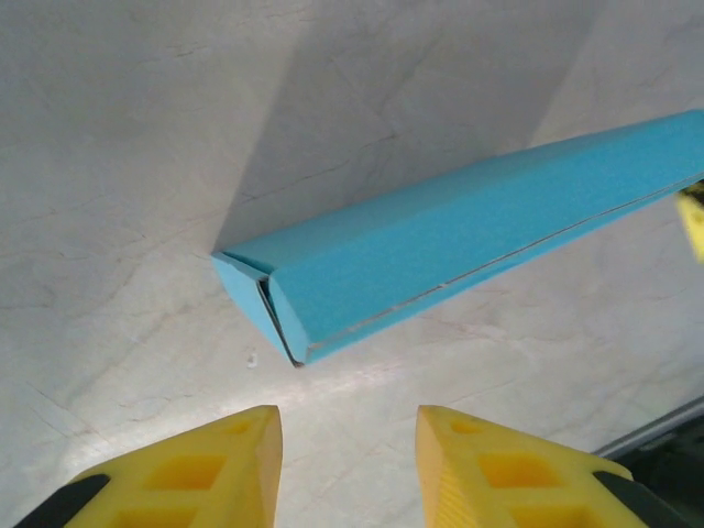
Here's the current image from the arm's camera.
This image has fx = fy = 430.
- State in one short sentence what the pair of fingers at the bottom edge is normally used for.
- They are used for gripping and picking up objects.
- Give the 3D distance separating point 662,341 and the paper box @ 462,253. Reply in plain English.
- Point 662,341 and the paper box @ 462,253 are 37.8cm apart.
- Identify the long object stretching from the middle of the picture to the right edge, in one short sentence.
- It is a long blue cardboard box.
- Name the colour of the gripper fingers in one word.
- Yellow
